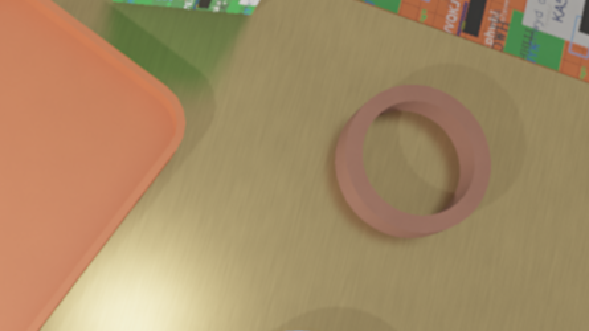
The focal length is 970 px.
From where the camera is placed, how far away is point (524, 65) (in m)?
0.70

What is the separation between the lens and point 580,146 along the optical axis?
69.3 centimetres

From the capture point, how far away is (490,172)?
0.65m

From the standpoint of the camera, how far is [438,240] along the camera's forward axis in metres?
0.65
